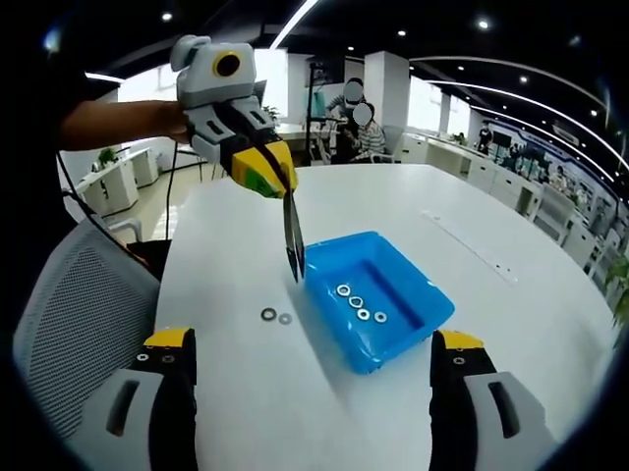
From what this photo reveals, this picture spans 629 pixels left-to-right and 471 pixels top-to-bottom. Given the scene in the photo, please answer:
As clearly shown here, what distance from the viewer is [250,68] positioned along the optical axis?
14.3 centimetres

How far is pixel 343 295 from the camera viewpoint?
0.856 feet

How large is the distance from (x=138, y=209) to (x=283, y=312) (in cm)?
316.5

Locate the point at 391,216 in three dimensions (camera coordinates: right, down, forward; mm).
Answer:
(176, -55, 458)

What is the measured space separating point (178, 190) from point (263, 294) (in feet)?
10.276

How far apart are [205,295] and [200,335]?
6.4 cm

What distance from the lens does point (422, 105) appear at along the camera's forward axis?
152.86 inches

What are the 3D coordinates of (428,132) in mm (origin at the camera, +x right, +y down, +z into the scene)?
(2876, -2756, 4252)

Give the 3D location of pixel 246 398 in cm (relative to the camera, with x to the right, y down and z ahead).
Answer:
(-6.7, 15.2, 14.7)

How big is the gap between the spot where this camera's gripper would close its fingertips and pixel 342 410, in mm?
100

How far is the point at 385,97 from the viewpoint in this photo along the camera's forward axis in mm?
3234

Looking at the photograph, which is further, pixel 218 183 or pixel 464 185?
pixel 464 185

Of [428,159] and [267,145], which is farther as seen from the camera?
[428,159]

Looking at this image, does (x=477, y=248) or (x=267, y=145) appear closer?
(x=267, y=145)

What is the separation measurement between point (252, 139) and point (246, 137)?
10 mm

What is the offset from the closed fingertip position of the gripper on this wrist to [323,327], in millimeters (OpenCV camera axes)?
(5, 39, 100)

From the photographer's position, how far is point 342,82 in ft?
4.630

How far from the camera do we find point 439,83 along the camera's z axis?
11.960 feet

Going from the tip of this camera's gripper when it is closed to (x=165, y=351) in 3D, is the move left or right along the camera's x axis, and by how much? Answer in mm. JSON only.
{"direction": "left", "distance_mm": 74}

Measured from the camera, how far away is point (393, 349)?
5.89 inches

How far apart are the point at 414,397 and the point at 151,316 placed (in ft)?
1.159

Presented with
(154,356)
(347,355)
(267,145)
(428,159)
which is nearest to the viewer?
(154,356)

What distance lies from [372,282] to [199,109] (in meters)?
0.299

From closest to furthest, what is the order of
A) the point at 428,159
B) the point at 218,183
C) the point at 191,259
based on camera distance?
the point at 191,259, the point at 218,183, the point at 428,159

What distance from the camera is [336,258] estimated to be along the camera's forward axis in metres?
0.293

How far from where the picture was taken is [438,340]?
90mm

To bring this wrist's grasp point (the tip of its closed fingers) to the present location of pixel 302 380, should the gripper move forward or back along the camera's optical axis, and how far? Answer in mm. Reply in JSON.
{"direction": "forward", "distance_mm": 46}
